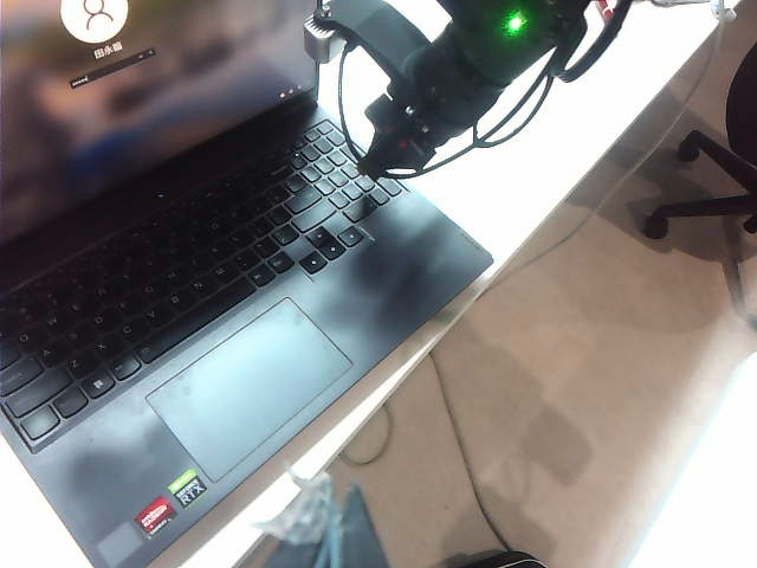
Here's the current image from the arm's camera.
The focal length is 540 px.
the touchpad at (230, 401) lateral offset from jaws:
left by 10.1 centimeters
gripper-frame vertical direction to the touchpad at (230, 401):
down
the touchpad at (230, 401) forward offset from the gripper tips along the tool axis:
21.8 centimeters
